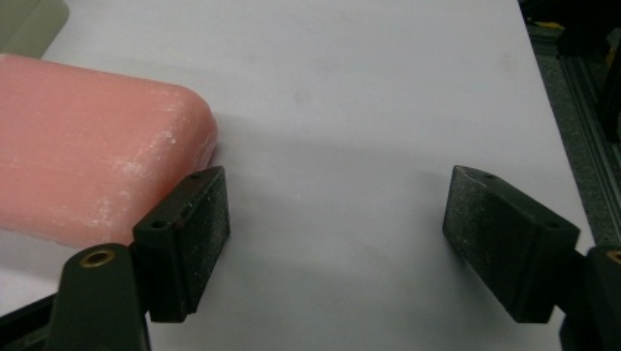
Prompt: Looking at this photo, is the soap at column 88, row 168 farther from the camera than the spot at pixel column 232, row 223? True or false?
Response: false

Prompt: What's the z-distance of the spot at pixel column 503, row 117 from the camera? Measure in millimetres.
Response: Close to 126 mm.

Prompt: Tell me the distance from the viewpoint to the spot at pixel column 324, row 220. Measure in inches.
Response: Depth: 4.2 in.

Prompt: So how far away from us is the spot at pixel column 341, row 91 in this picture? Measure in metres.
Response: It's 0.132 m away.

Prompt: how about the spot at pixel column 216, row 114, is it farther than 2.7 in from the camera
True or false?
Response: true

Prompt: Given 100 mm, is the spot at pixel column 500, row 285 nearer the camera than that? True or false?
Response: true

